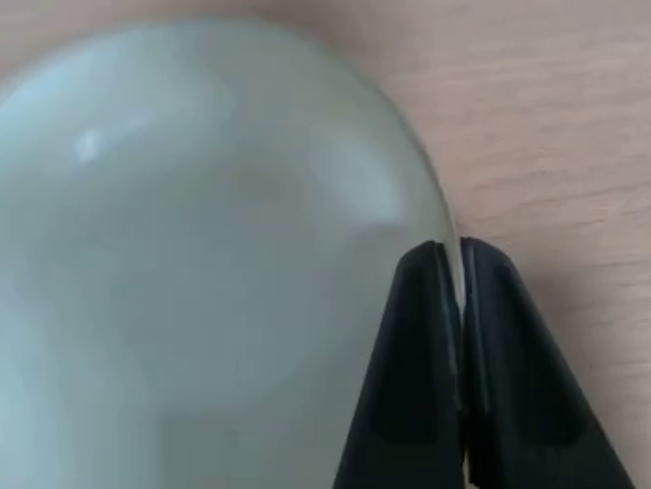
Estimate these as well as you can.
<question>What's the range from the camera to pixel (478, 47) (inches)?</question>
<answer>7 inches</answer>
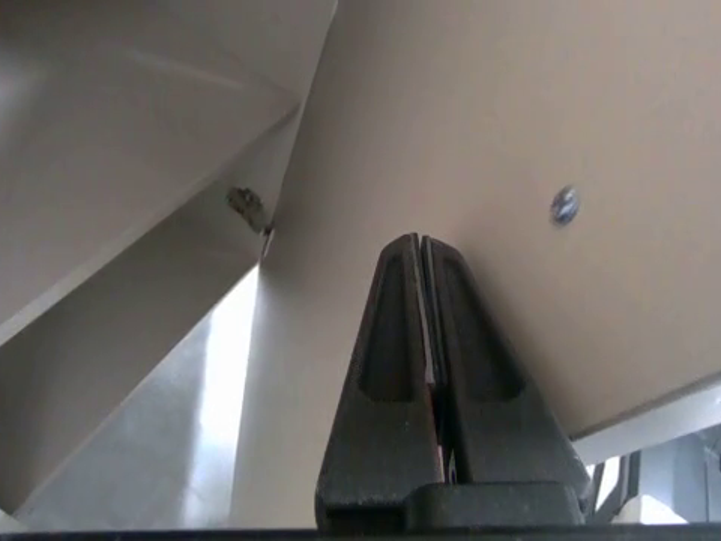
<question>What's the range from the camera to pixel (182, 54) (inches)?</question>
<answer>18 inches</answer>
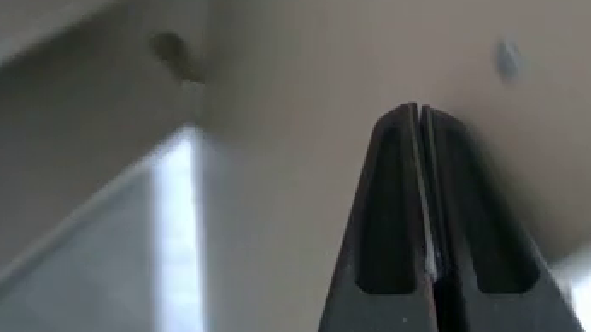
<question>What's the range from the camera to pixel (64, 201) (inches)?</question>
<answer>24 inches</answer>
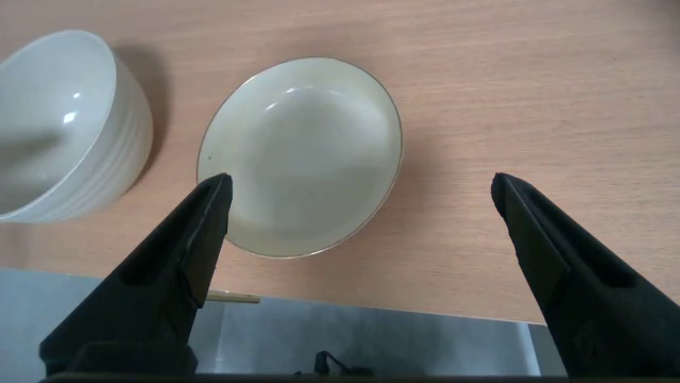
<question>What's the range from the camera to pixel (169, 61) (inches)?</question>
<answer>14 inches</answer>
